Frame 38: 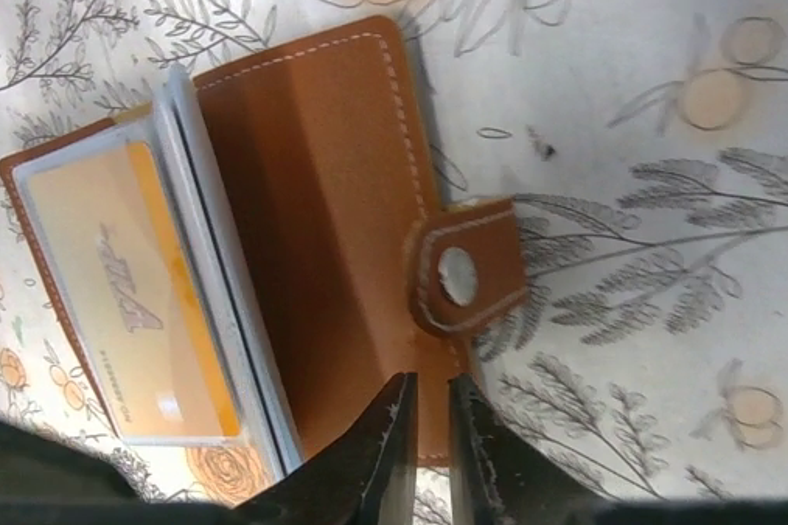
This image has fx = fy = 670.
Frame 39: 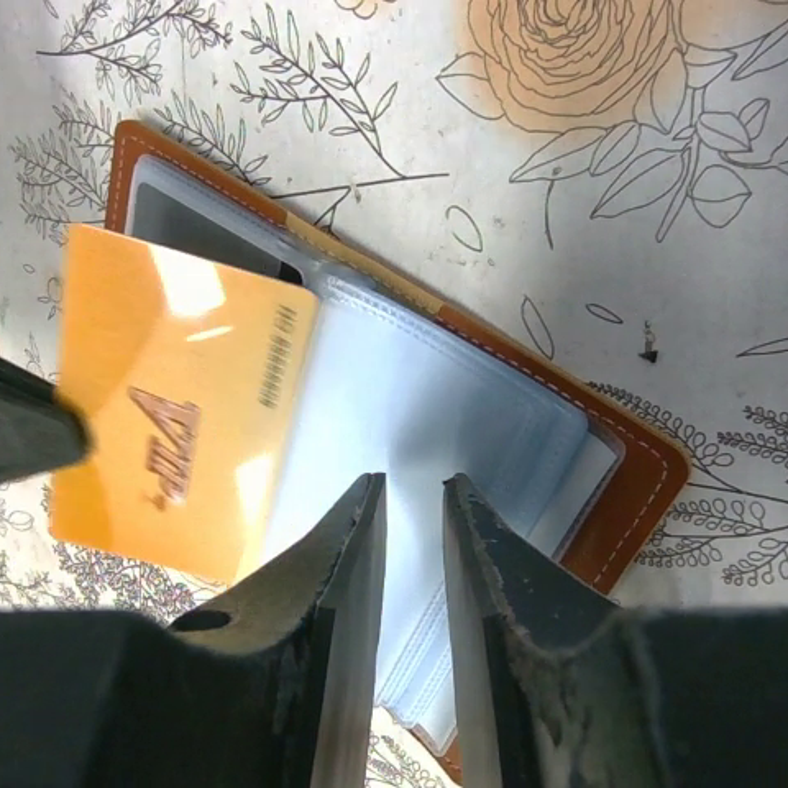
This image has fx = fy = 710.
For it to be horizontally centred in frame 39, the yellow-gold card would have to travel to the right.
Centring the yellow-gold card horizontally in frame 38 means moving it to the right.
